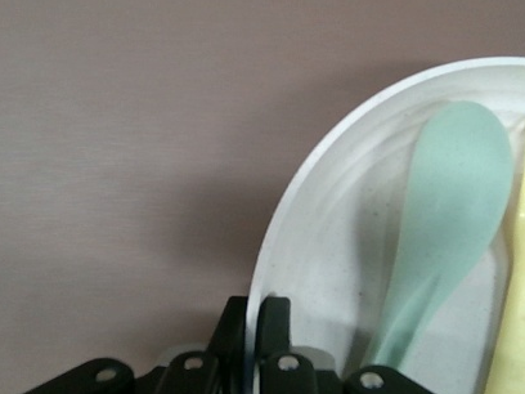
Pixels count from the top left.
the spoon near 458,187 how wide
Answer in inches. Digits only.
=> 1.3
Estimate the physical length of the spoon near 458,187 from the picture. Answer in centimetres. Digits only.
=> 8.4
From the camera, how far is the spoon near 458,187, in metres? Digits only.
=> 0.177
